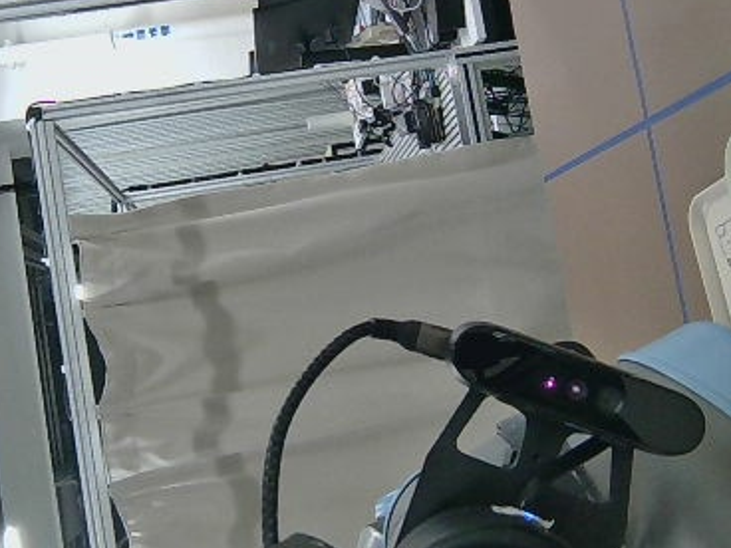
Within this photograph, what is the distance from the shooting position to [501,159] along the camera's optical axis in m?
2.036

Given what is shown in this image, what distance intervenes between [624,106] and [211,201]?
1089 mm

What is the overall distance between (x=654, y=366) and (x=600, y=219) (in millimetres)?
828

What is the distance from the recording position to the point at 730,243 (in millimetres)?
914

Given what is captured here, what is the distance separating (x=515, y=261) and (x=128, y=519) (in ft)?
3.288

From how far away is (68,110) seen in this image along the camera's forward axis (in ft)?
6.841

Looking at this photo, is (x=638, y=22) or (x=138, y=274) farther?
(x=138, y=274)

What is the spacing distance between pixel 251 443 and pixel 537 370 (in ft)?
5.559

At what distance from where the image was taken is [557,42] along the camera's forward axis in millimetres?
1294

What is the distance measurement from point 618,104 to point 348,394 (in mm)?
1041

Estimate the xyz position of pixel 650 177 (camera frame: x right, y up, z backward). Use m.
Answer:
(0.329, 0.112, -1.072)

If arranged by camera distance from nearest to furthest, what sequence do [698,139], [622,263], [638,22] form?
[698,139] → [638,22] → [622,263]

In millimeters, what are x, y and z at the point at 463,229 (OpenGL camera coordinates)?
(215, 98, -2020)

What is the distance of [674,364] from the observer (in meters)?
0.442

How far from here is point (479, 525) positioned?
316 millimetres

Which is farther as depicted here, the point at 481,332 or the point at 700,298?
the point at 700,298

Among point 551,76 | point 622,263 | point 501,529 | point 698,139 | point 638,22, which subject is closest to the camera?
point 501,529

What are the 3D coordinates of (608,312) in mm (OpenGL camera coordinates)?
(333, -53, -1271)

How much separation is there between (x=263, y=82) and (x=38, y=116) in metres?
0.524

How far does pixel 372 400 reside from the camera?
1.992 meters

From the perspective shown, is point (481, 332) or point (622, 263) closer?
point (481, 332)

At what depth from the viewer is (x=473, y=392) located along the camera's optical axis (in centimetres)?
34.8

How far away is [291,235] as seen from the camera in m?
1.986
